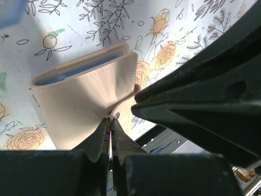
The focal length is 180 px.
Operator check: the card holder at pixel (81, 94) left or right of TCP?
left
